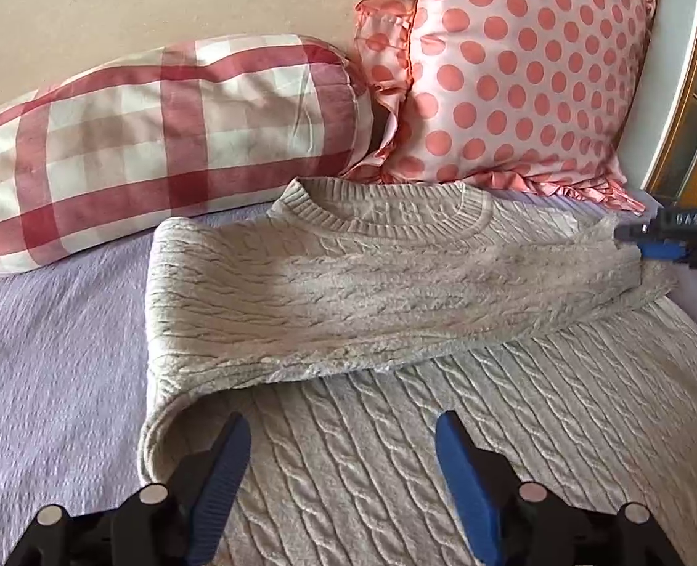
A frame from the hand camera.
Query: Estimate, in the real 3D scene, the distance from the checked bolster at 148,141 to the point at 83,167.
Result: 55 mm.
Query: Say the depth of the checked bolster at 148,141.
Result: 242 mm.
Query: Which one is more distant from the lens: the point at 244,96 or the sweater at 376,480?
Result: The point at 244,96.
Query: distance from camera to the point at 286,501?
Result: 158 mm.
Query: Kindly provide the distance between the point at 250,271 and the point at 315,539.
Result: 167 mm.
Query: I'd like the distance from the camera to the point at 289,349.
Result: 190 mm.
